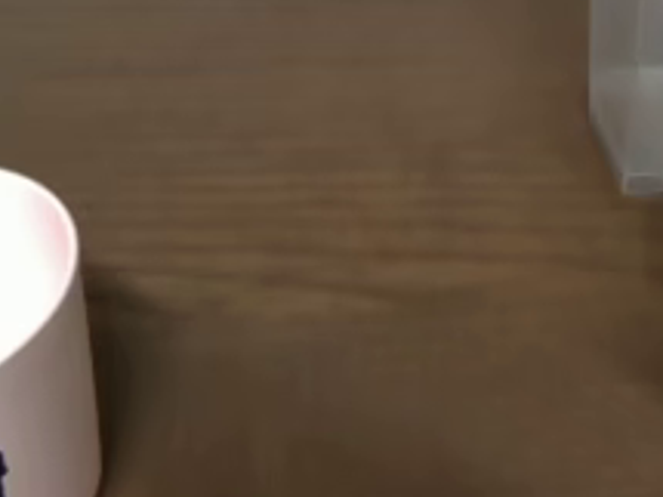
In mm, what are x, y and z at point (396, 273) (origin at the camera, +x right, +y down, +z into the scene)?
(22, 8, 340)

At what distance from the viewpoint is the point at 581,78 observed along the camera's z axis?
1.359 ft

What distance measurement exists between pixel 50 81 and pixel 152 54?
43mm

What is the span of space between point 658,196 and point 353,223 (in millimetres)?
112

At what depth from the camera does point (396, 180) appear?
0.37 meters

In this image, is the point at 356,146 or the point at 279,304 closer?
the point at 279,304

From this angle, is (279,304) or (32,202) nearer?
(32,202)

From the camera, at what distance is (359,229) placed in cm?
35.6

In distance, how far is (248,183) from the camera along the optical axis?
0.38 m

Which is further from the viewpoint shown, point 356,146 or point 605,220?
point 356,146

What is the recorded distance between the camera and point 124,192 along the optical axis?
0.38 m

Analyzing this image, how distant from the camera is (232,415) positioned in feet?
0.99

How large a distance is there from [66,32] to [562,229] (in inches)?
9.66

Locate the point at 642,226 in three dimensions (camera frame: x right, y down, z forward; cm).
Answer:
(11.1, -0.7, 34.8)

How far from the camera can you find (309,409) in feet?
0.99

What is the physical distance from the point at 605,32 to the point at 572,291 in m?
0.10

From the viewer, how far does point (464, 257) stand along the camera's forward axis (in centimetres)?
34.2

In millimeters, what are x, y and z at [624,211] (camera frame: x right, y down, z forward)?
(106, -13, 354)

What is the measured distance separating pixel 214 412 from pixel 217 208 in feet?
0.29

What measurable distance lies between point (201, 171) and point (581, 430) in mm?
173

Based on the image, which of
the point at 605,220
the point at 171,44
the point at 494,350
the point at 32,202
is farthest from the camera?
the point at 171,44

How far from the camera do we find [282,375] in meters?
0.31

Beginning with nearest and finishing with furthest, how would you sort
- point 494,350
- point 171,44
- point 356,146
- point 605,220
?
1. point 494,350
2. point 605,220
3. point 356,146
4. point 171,44
